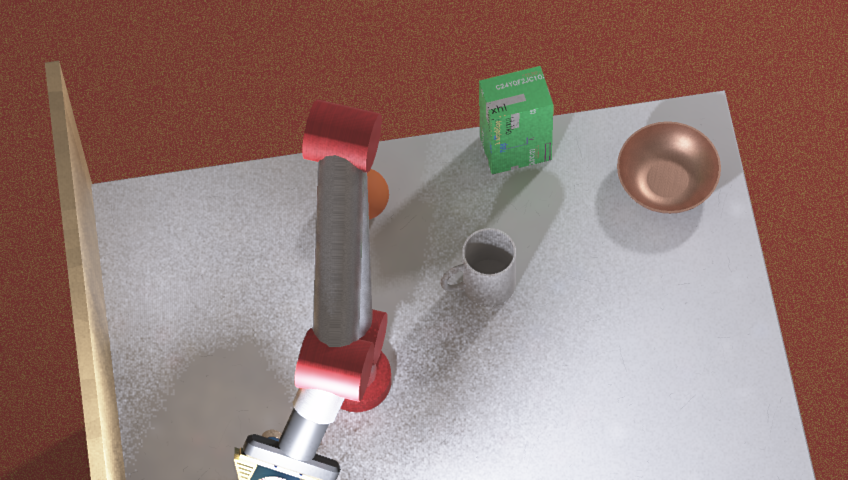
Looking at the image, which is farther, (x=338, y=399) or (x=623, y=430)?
(x=623, y=430)

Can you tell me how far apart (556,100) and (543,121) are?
3.508 ft

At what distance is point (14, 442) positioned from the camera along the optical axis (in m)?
4.973

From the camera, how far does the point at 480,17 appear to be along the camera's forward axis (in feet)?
17.502

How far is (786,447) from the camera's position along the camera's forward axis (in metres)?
4.083

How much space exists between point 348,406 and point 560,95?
1304mm

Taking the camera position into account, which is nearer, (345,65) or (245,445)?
(245,445)

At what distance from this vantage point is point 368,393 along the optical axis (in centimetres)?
409.8

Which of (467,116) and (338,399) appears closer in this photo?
(338,399)

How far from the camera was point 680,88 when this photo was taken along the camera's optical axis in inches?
206.96

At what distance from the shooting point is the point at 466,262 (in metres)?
4.116

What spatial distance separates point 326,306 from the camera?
3.560 metres

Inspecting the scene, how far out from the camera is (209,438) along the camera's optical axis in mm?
4111

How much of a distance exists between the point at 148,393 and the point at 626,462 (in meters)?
0.687

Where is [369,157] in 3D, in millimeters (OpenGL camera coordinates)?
(-67, 101, -3562)

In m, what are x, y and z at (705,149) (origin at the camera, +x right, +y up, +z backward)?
(0.414, 0.133, -4.270)

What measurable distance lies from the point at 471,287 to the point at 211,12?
1367mm
